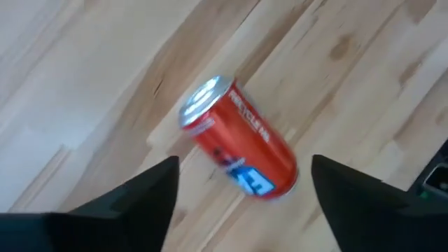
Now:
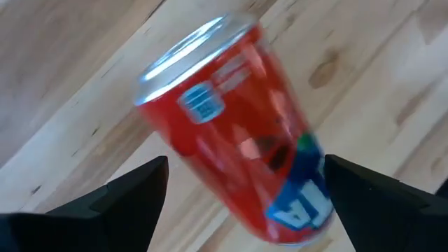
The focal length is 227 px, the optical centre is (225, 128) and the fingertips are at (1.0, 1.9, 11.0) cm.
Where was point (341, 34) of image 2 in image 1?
[348, 25]
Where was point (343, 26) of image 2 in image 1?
[349, 20]
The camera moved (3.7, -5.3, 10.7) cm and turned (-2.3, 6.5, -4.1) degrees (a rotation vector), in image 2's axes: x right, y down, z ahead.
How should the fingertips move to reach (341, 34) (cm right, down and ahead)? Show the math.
Same point in image 1: (348, 25)
Lens distortion: small, but the parallax is too slight for a reliable depth
Depth ≈ 16.9 cm
Right of the camera = (x - centre x) · depth / focal length = (341 - 225) · 16.9 / 227 = 8.6 cm
Down from the camera = (y - centre y) · depth / focal length = (34 - 128) · 16.9 / 227 = -7.0 cm
From the fingertips = (right, down, depth) - fingertips = (8.6, -7.0, 16.9) - (1.0, 1.9, 11.0) = (7.6, -8.9, 5.9) cm
Would closing now pinch that exact spot? no
